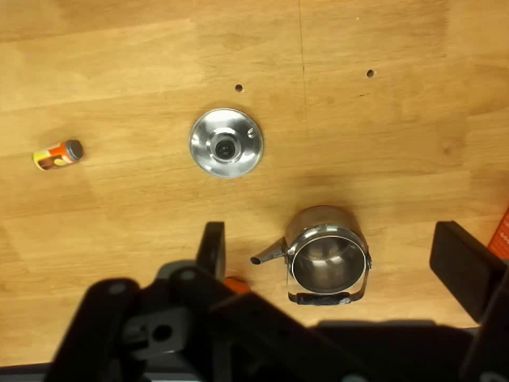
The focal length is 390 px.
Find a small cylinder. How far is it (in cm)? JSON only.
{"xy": [58, 155], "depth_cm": 49.2}
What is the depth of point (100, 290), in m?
0.10
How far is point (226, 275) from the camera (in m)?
0.61
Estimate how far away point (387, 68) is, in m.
0.46
